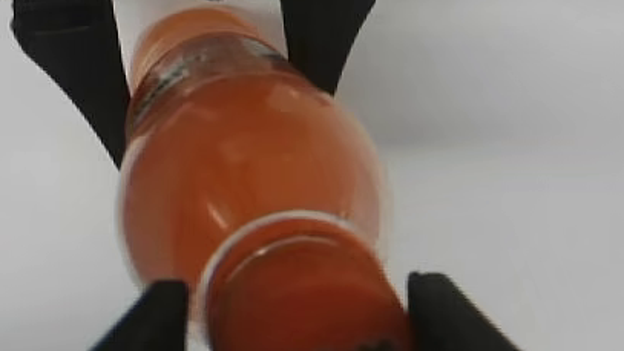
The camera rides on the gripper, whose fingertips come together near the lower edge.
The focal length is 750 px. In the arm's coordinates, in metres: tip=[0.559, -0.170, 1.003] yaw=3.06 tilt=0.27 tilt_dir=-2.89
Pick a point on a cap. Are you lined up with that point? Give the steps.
Cap: at (307, 341)
Going straight down, the gripper lands at: (301, 340)
Error right in the picture ≈ -0.004 m
Error up in the picture ≈ 0.012 m
Picture right, in the arm's axes = (cos(yaw), sin(yaw)) = (cos(3.06), sin(3.06)) = (-0.997, 0.082)
Picture up, in the arm's axes = (-sin(yaw), cos(yaw)) = (-0.082, -0.997)
Move = error right × picture right + error up × picture up = -0.004 × (-0.997, 0.082) + 0.012 × (-0.082, -0.997) = (0.003, -0.012) m
New position = tip + move = (0.559, -0.170) + (0.003, -0.012) = (0.562, -0.182) m
Distance to move = √(0.003² + (-0.012)²) = 0.012 m
Lined up (within 0.02 m)? 0.012 < 0.02, so yes
